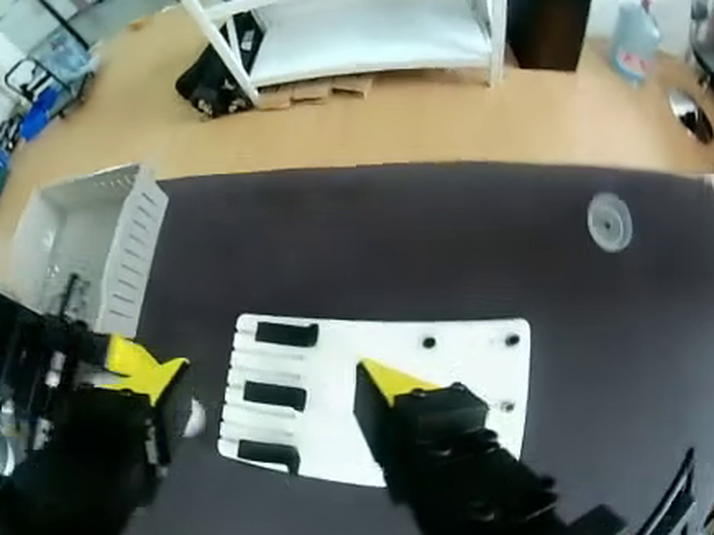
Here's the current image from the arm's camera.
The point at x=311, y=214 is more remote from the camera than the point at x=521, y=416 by 0.112 metres.
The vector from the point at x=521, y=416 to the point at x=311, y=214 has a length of 0.307 metres.
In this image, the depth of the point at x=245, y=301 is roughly 0.367 metres.
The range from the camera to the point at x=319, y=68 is 1.301 metres.
